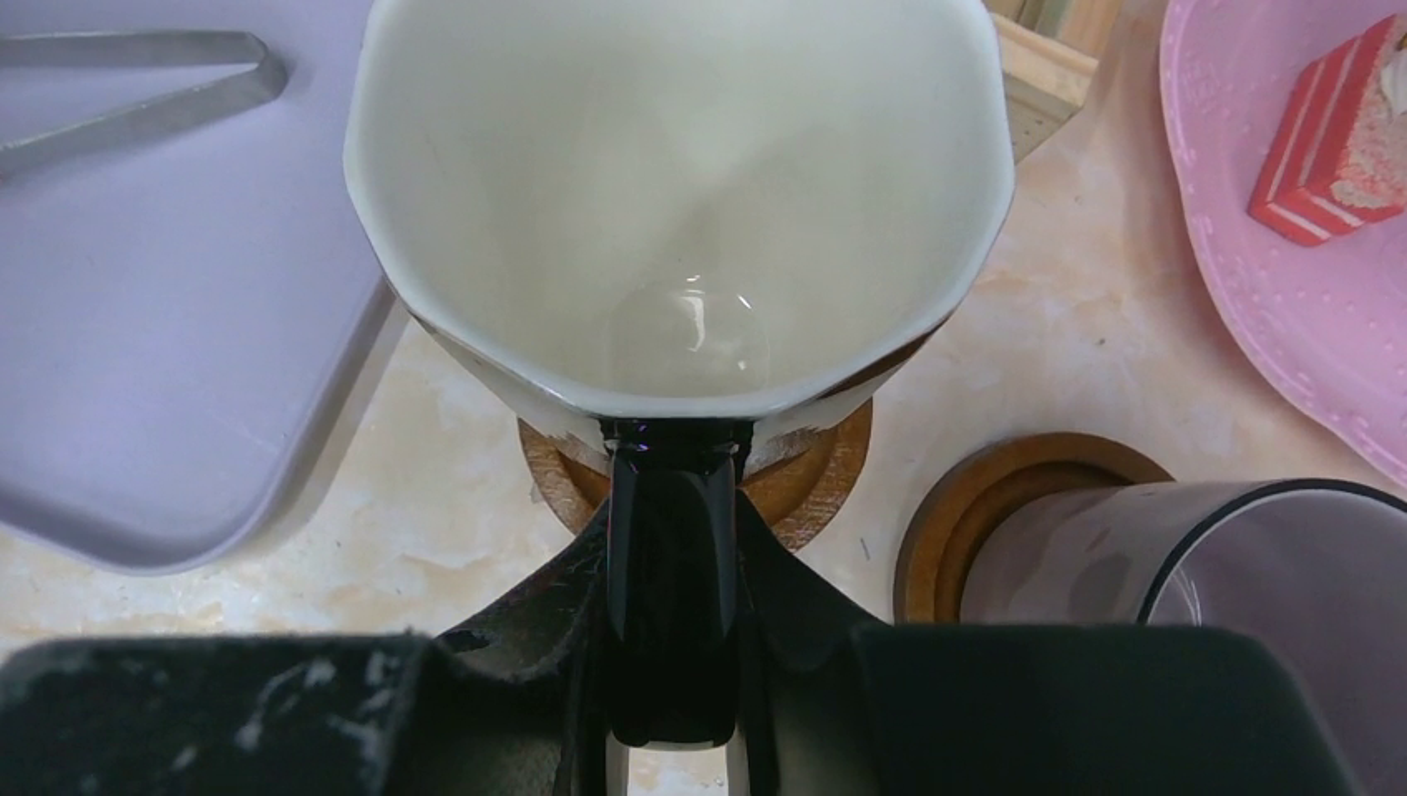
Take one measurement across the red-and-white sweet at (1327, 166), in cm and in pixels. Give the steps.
True size ≈ 6.7 cm
Edge pixels: (1327, 53), (1327, 239)
Size in the image = 239 − 53 = 186 px
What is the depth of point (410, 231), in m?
0.10
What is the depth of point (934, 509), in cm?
22.6
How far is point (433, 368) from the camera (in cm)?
22.4
